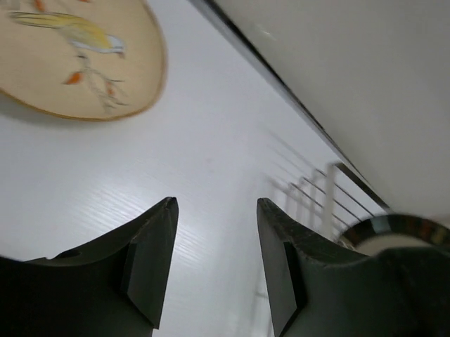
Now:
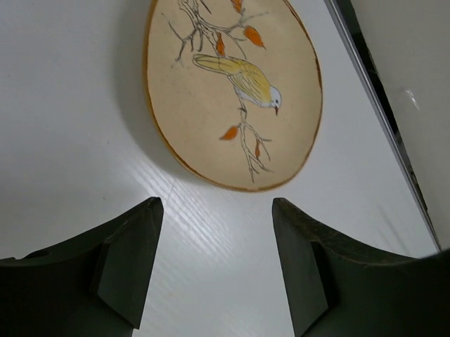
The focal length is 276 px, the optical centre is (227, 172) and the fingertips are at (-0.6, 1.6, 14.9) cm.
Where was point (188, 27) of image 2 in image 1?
out of view
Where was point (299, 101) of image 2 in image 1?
[141, 44]
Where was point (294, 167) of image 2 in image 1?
[149, 97]
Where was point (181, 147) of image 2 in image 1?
[19, 92]
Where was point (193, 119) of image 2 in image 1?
[27, 69]
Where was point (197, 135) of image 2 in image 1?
[36, 81]
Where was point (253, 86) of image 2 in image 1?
[87, 36]
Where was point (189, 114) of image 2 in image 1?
[20, 64]
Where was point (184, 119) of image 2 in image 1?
[15, 68]
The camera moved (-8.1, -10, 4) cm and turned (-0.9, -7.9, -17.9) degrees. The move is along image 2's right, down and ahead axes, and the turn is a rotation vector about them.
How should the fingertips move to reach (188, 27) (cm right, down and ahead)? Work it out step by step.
Match in image 1: out of view, so can't triangulate
Depth by eye ≈ 22.1 cm
Right of the camera ≈ -3.1 cm
Down from the camera ≈ -11.8 cm
From the fingertips = (right, down, depth) - fingertips = (-3.1, -11.8, 22.1) - (-0.6, 1.6, 14.9) = (-2.5, -13.4, 7.2) cm
Would closing now pinch that exact spot? no
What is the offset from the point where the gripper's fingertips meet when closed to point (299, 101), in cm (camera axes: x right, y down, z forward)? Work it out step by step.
Match in image 1: (141, 44)
Lens distortion: small
Corrected for the turn = (141, 44) rotated by (0.9, 7.9, 17.9) degrees = (223, 28)
Disparity in x = 223 - 299 = -76 px
Pixels from centre = 223 - 227 = -4 px
Depth = (focal length · move right - pixels from centre · move ahead) / disparity = (276 · (-8.1) - (-4) · 4) / (-76) = (-2235.6 - (-16)) / (-76) = -2219.6 / (-76) = 29.2 cm
Right of the camera = (x - centre x) · depth / focal length = (299 - 227) · 29.2 / 276 = 7.6 cm
Down from the camera = (y - centre y) · depth / focal length = (101 - 172) · 29.2 / 276 = -7.5 cm
From the fingertips = (right, down, depth) - fingertips = (7.6, -7.5, 29.2) - (-0.6, 1.6, 14.9) = (8.2, -9.1, 14.3) cm
Would closing now pinch that exact spot? no
